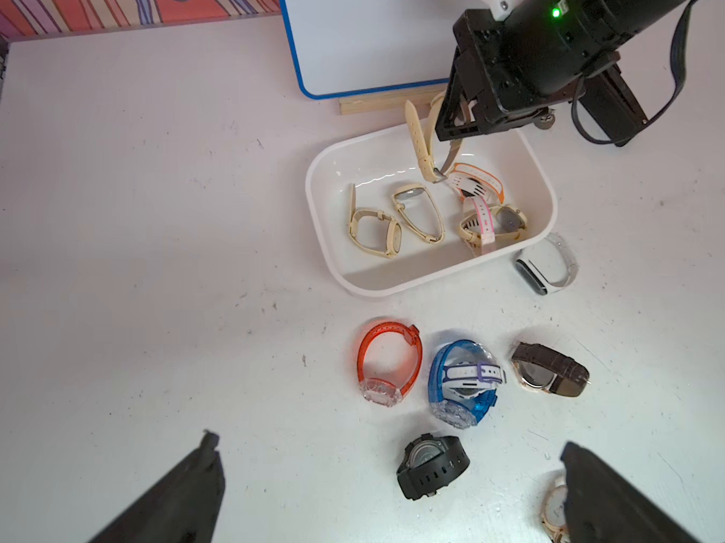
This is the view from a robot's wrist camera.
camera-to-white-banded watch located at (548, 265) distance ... 39.7 cm
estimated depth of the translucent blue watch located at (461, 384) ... 32.9 cm
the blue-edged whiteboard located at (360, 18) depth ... 36.7 cm
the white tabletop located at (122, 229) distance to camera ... 41.9 cm
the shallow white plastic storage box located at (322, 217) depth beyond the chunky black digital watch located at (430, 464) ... 10.2 cm
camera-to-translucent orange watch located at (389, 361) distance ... 36.7 cm
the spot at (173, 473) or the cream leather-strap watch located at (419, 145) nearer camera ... The spot at (173, 473)
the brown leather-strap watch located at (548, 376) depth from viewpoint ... 34.1 cm
